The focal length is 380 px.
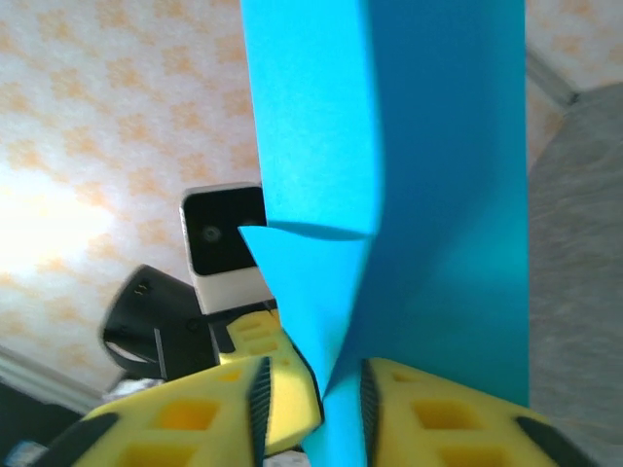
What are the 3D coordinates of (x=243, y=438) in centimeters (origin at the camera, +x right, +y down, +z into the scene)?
(-1.2, 3.6, 6.6)

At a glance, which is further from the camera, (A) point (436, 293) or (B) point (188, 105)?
(B) point (188, 105)

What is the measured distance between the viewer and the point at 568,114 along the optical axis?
728mm

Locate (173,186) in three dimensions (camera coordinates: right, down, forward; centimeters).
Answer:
(-25.9, -8.1, 69.4)

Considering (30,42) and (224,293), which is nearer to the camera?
(224,293)

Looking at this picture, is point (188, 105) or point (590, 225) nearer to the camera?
point (590, 225)

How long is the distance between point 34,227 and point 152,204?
209mm

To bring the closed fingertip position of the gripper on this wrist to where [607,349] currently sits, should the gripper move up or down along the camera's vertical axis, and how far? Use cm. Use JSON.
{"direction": "down", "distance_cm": 9.9}

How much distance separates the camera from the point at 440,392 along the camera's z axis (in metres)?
0.071

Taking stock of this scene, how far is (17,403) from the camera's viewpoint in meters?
0.731

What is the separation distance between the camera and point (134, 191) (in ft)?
2.253

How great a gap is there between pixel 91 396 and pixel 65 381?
55 mm

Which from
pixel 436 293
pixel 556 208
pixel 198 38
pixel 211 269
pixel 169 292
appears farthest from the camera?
pixel 198 38

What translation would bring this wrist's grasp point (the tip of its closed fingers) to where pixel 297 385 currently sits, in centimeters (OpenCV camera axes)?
(-0.6, 1.2, 2.2)

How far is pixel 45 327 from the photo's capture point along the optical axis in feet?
2.321

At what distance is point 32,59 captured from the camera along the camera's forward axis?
632mm

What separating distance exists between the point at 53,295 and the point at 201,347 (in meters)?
0.678

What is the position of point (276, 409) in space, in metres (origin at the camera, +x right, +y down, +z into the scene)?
(-0.012, 0.055, 0.117)

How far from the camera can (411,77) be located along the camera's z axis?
82mm

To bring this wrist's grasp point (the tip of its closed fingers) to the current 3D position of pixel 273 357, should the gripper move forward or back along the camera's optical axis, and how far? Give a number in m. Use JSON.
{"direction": "forward", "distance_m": 0.035}

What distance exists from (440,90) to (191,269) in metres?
0.144

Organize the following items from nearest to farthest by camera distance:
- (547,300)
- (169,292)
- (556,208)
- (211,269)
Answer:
1. (211,269)
2. (169,292)
3. (547,300)
4. (556,208)

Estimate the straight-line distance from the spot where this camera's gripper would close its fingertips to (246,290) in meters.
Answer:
0.104

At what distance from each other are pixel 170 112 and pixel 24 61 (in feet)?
0.798

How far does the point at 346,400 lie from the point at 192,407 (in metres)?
0.048

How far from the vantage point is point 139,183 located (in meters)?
0.686

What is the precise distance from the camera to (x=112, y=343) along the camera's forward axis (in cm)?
24.8
